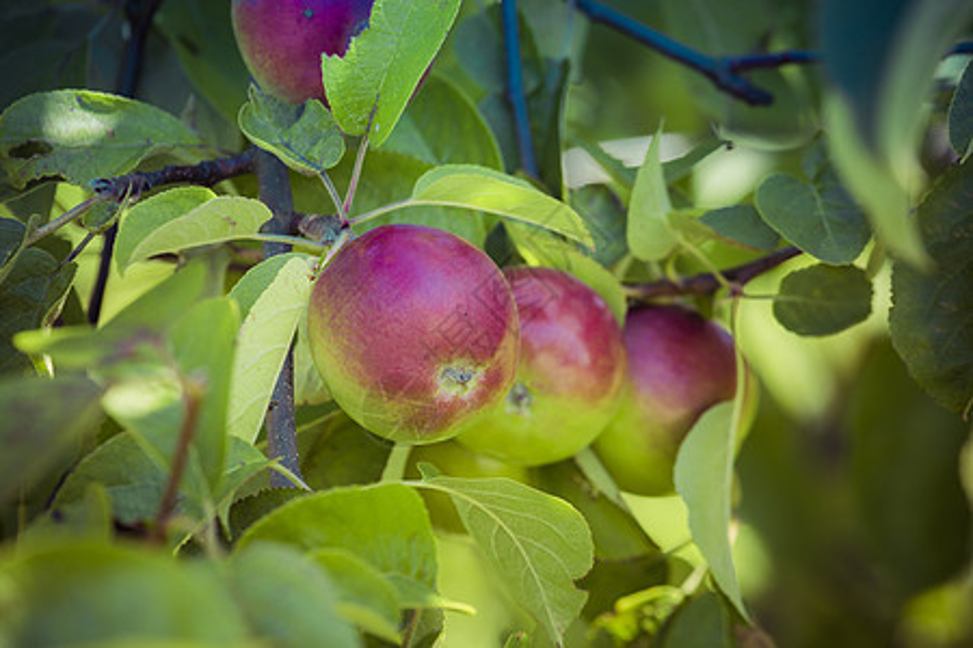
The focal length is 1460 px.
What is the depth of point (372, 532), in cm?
39.5
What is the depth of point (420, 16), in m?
0.447
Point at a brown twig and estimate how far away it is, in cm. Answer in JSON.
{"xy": [710, 279], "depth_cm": 58.3}
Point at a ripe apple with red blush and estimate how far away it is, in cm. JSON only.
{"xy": [414, 331], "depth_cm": 43.3}
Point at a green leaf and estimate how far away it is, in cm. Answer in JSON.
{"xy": [712, 493], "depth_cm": 51.3}
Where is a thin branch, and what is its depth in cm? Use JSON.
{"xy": [284, 381], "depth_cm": 45.8}
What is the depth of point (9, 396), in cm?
34.0
